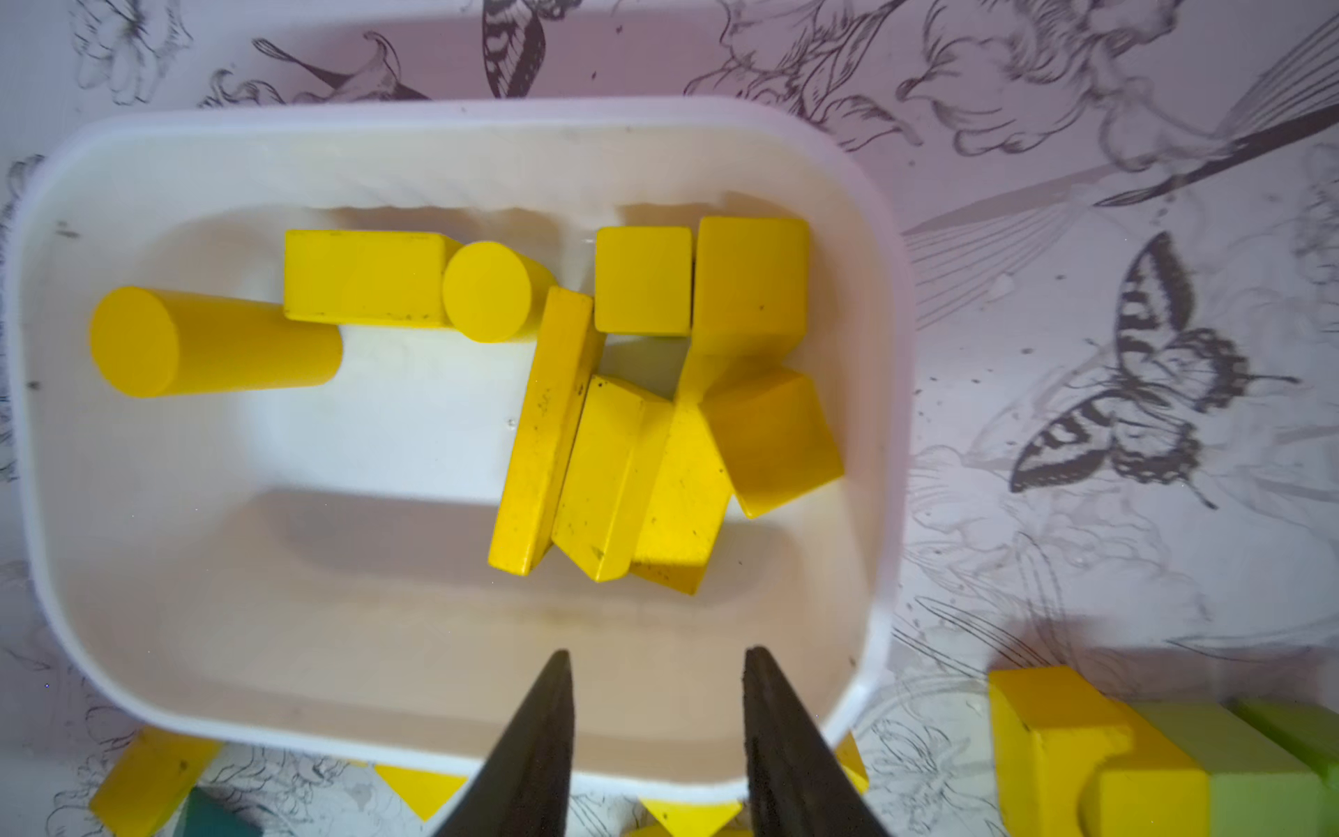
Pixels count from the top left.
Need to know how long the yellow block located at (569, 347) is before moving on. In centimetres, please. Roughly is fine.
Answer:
About 9 cm.
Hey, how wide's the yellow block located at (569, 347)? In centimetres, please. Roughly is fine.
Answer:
About 2 cm.
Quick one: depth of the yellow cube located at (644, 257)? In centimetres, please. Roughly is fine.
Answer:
It's 14 cm away.
